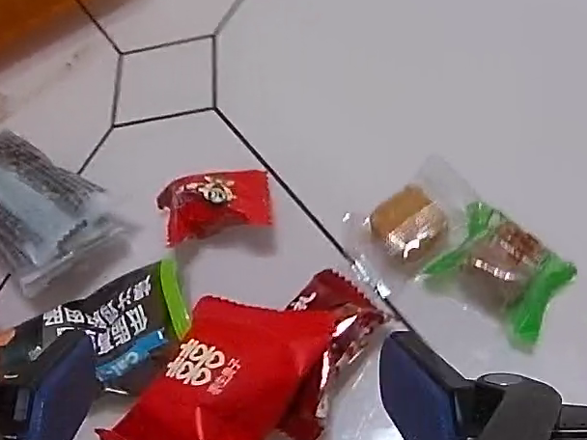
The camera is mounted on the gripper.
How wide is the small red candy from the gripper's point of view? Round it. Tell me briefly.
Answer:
About 2 cm.
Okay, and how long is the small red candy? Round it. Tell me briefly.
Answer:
4 cm.
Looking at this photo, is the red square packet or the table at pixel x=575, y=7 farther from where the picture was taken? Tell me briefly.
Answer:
Probably the table.
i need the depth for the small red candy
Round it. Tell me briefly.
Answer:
Close to 24 cm.
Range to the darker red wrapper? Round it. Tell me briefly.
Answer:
Depth: 21 cm.
